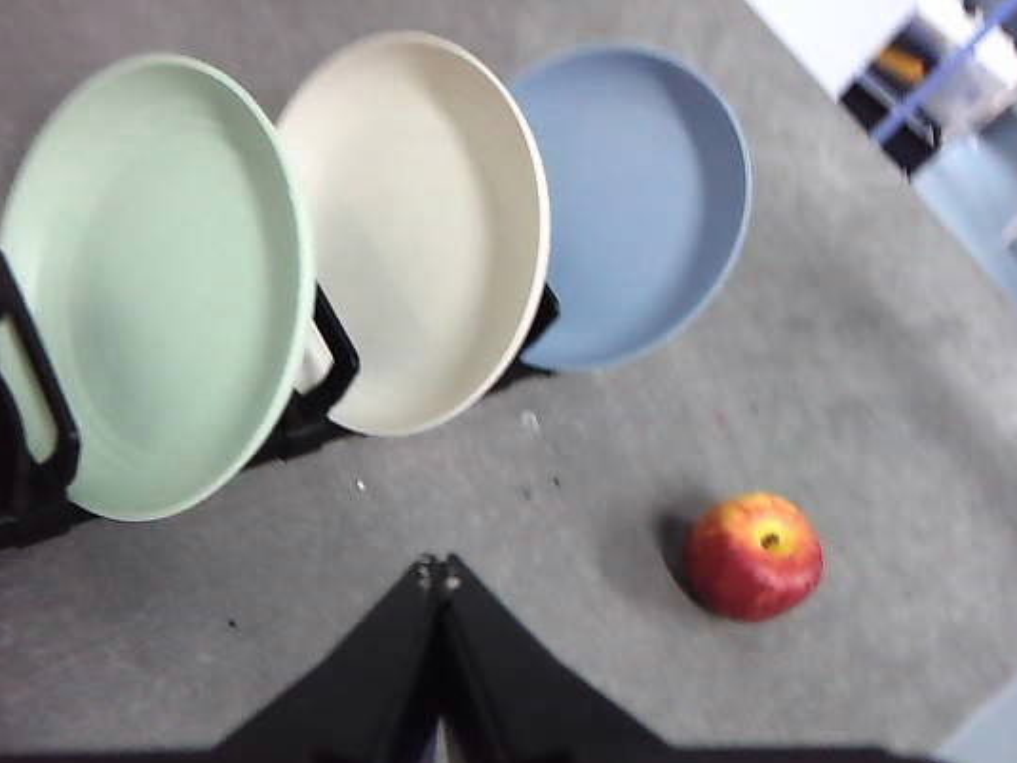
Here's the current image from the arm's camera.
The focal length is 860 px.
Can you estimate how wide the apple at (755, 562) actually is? around 7.8 cm
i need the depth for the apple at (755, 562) around 48.5 cm
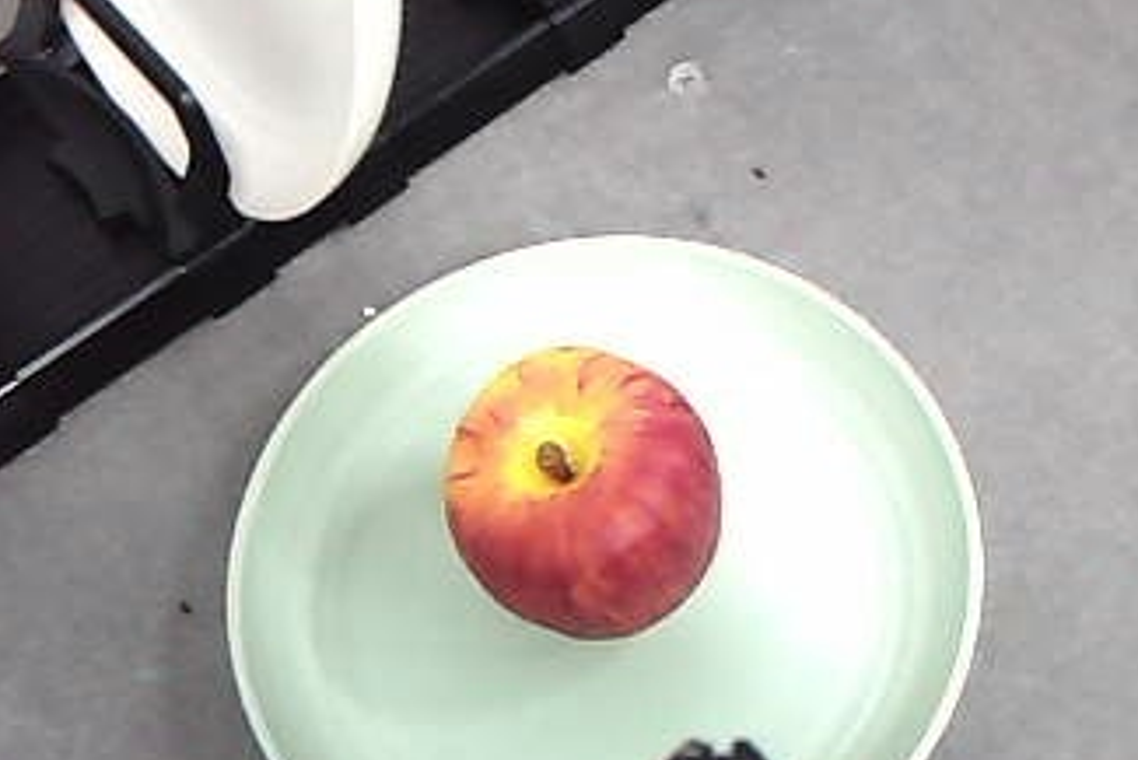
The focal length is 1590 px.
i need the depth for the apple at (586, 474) around 38.7 cm
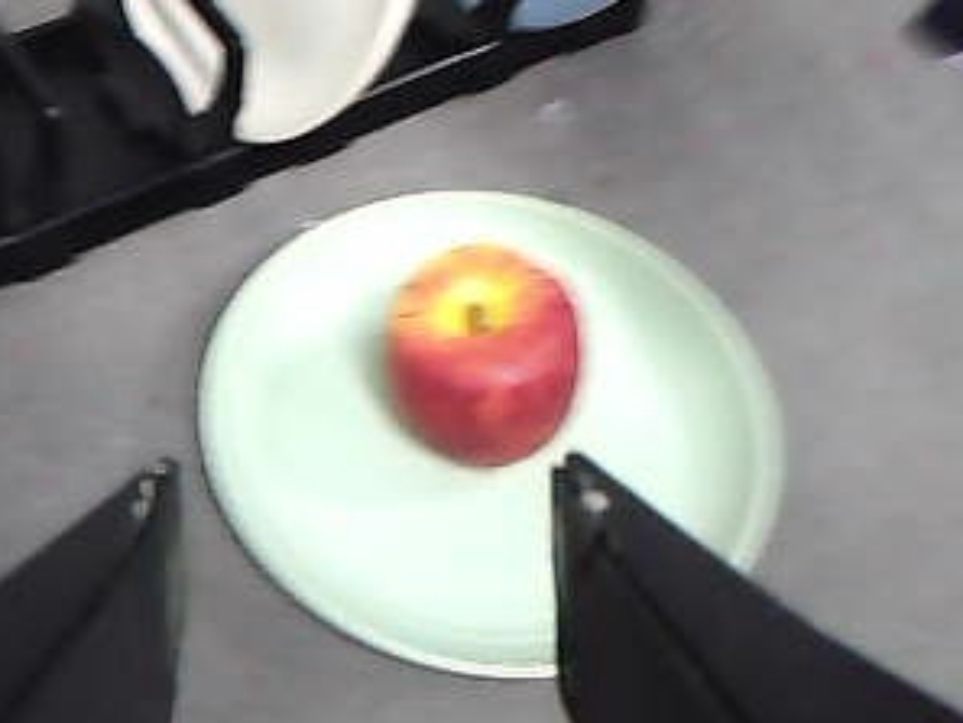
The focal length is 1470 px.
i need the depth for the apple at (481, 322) around 49.4 cm
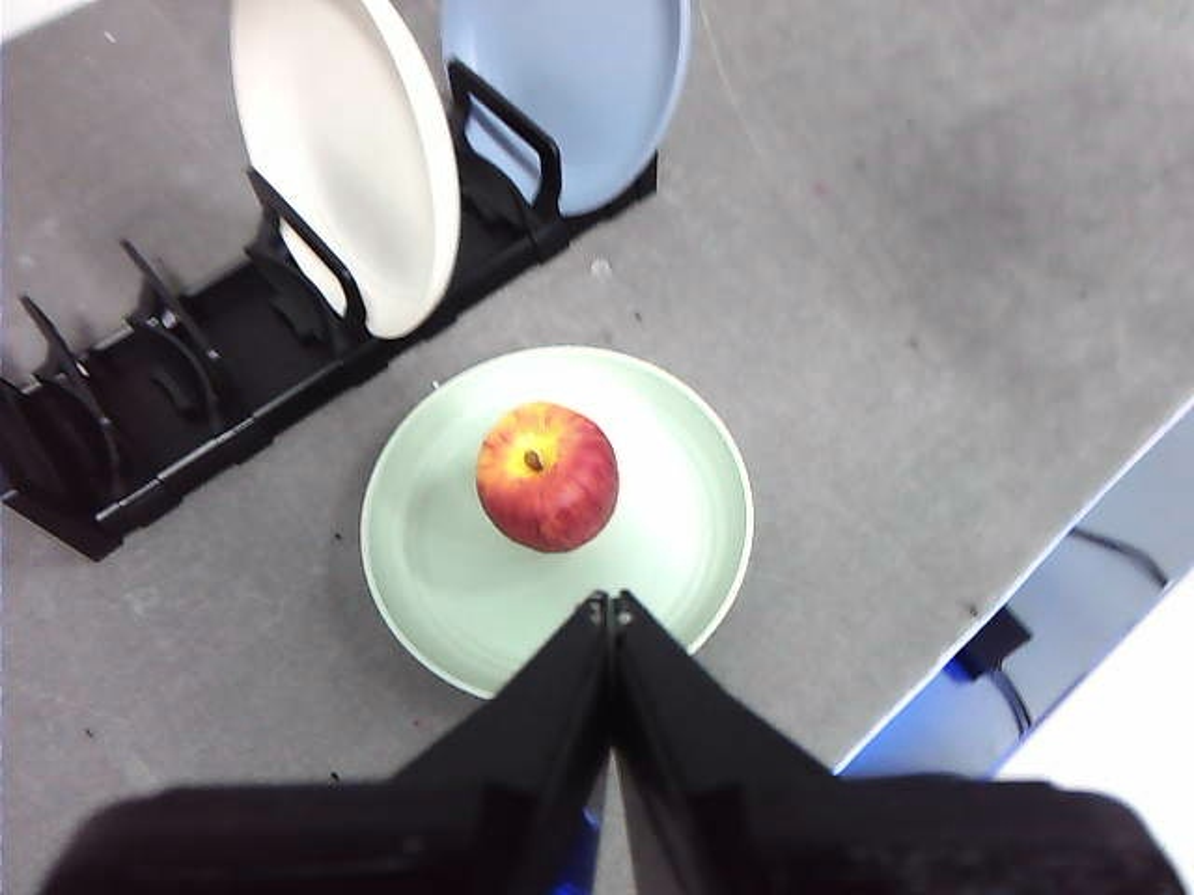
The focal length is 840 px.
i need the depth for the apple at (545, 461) around 40.1 cm
